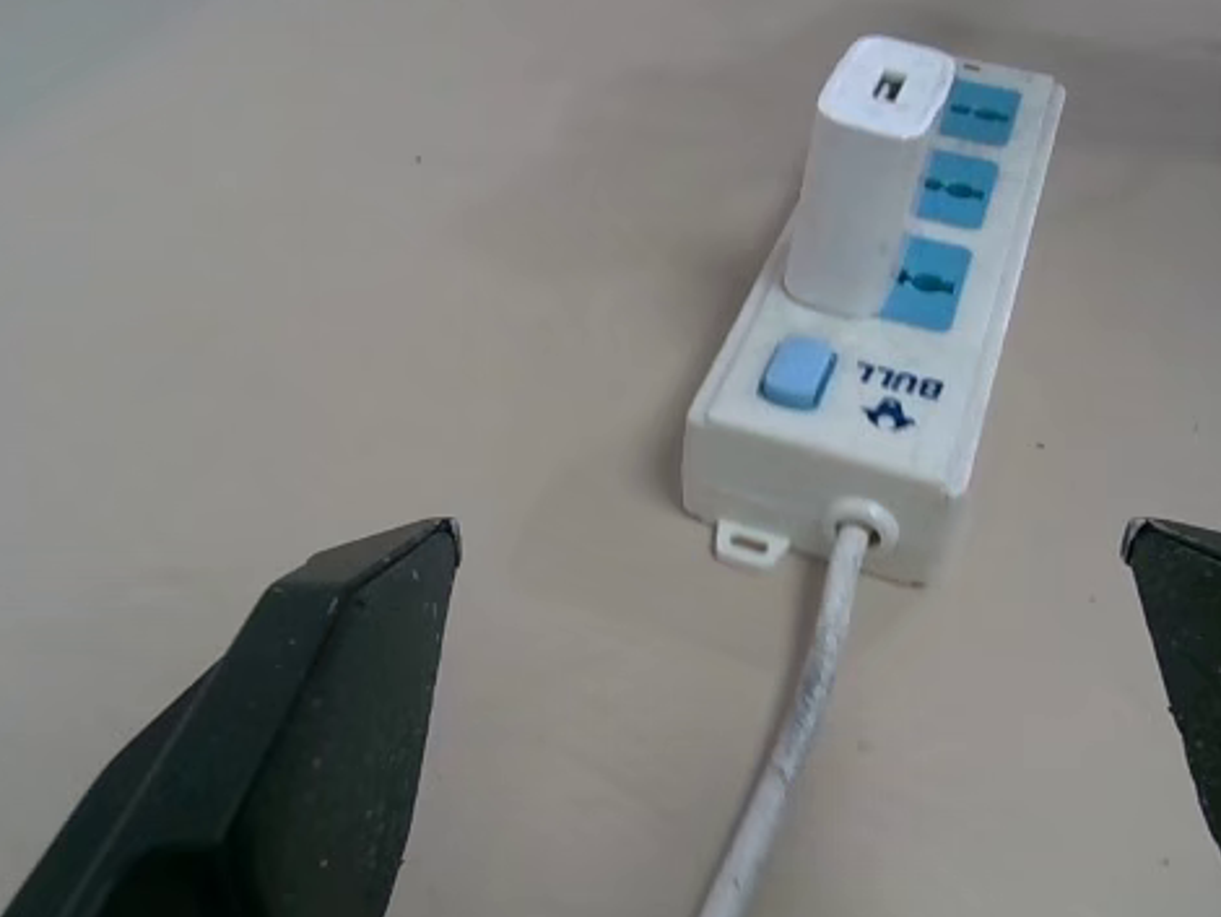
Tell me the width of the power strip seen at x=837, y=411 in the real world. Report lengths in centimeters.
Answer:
5.5 centimeters
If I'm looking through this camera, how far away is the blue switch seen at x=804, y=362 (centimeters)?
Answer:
21.2 centimeters
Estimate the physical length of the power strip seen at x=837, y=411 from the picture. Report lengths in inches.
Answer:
4.2 inches
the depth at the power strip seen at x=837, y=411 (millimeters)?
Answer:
207 millimeters
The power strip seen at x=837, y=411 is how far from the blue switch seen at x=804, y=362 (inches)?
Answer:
0.5 inches
